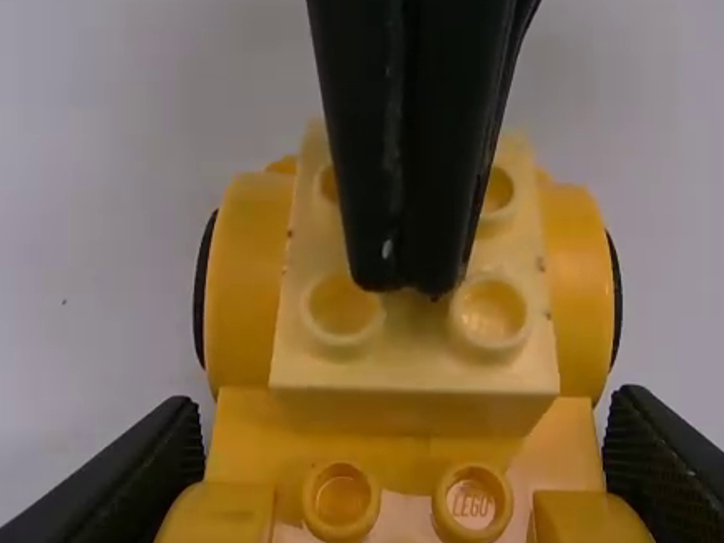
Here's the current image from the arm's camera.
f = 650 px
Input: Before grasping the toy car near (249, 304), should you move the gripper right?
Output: No
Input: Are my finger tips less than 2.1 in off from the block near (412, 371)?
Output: Yes
